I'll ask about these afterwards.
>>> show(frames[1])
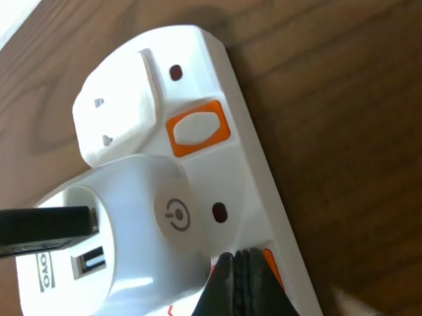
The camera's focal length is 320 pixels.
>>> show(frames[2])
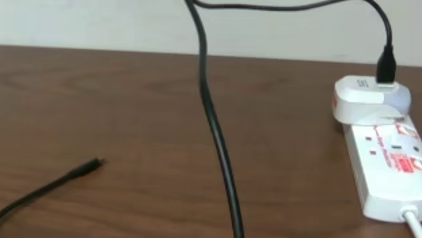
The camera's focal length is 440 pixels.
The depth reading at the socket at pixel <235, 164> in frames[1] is 11 centimeters.
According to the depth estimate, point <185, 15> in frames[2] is 60 centimeters from the camera.
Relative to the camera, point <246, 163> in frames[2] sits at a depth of 40 centimeters.
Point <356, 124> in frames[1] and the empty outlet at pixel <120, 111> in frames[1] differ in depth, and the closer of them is point <356, 124> in frames[1].
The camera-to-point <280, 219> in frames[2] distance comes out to 34 centimeters.
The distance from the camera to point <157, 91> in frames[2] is 53 centimeters.
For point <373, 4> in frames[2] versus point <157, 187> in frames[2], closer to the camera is point <157, 187> in frames[2].
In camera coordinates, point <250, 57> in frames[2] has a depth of 62 centimeters.
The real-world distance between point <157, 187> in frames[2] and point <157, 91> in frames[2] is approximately 18 centimeters.
